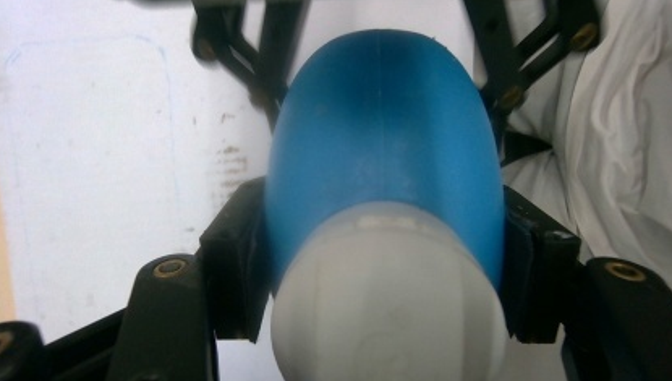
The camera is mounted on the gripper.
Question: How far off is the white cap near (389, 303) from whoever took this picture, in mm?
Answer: 58 mm

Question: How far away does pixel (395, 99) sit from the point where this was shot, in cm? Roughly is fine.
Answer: 7 cm

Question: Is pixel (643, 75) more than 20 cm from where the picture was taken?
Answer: yes

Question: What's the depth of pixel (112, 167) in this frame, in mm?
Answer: 370 mm

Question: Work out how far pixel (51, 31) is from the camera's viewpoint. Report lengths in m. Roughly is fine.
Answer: 0.36 m

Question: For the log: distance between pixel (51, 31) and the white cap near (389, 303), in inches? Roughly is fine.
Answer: 18 in

